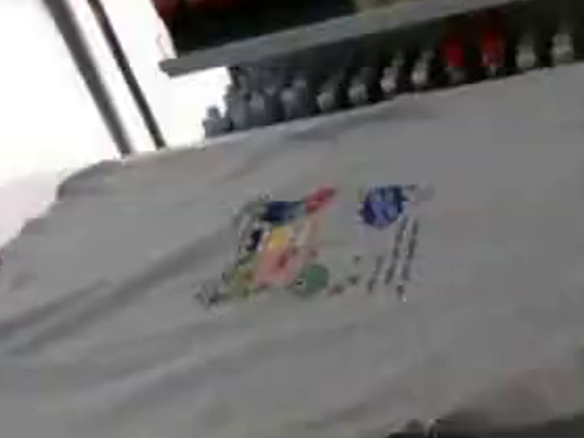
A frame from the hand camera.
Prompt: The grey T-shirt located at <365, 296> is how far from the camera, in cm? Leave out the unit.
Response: 40.5

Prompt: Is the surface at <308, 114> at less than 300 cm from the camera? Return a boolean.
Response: true

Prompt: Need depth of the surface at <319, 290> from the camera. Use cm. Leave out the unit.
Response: 43.0

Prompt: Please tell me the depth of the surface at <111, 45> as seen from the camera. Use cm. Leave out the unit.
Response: 153.1

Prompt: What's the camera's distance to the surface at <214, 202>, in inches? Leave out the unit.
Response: 24.0

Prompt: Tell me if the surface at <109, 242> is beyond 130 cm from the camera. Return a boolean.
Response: false

